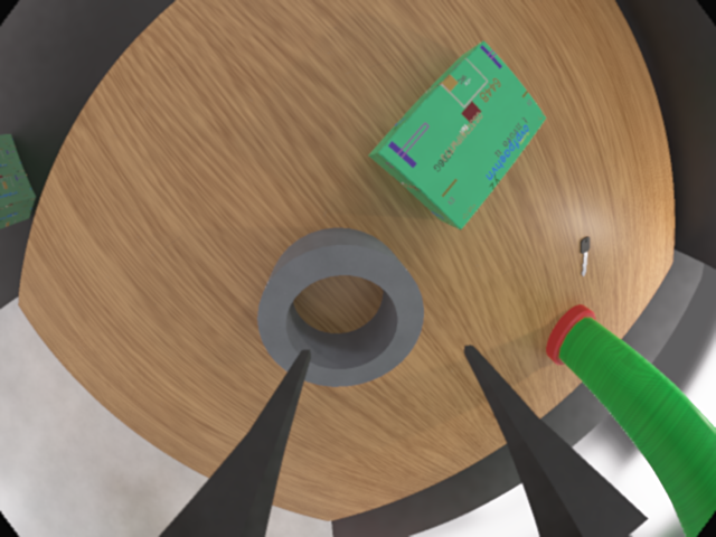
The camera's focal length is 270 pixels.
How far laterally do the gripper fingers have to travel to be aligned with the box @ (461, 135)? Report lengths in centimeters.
5.1 centimeters right.
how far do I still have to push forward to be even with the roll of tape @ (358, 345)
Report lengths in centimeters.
8.0 centimeters.
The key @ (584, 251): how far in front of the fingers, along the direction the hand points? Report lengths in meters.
0.136 meters.
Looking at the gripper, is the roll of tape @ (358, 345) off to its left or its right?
Left.
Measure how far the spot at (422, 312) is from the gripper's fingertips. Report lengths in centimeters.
6.4 centimeters.
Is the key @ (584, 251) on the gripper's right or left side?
Right.
